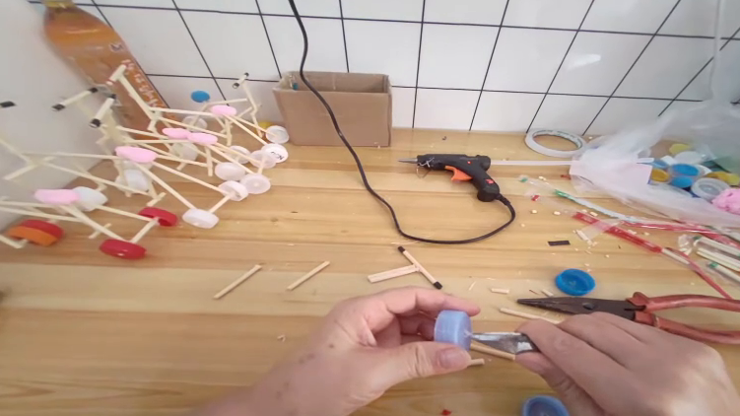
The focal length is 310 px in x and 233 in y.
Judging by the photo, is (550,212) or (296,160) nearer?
(550,212)

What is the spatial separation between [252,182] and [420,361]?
1.042 ft

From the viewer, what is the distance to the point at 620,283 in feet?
0.87

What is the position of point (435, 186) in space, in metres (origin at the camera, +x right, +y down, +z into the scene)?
(0.088, -0.037, 0.402)

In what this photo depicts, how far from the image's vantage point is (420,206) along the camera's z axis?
1.193ft

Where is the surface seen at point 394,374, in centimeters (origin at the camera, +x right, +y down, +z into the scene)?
(1.2, 11.0, 14.7)

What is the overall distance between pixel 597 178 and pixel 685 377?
0.35m

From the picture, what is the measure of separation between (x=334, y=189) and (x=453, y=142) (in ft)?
0.76

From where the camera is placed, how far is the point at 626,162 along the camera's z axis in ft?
1.23

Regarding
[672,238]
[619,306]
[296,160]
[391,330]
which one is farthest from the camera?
[296,160]

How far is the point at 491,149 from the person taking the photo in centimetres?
47.3

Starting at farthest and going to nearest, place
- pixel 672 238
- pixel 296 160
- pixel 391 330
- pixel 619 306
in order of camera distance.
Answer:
1. pixel 296 160
2. pixel 672 238
3. pixel 619 306
4. pixel 391 330

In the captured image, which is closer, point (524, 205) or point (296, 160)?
point (524, 205)

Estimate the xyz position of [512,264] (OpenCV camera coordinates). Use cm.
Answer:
(14.4, 7.5, 29.1)

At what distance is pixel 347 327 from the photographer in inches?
6.58

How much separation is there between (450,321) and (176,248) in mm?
298

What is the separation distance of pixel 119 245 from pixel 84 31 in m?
0.29

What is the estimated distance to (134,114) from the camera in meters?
0.46

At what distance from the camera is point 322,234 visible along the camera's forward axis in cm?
33.8

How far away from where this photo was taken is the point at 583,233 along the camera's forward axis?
0.32 m

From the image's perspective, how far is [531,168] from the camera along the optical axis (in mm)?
423

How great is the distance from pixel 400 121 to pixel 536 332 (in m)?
0.47

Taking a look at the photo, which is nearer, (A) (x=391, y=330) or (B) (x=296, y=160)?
(A) (x=391, y=330)
